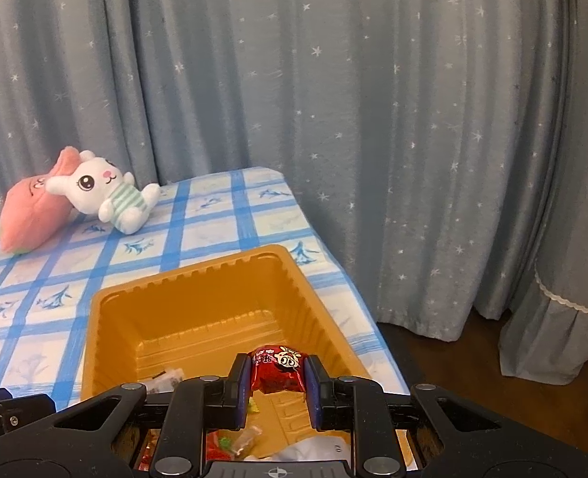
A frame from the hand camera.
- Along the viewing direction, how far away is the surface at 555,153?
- 91.5 centimeters.
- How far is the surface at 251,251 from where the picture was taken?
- 37.4 centimeters.
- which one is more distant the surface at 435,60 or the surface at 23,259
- The surface at 435,60.
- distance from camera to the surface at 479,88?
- 80.3 centimeters.
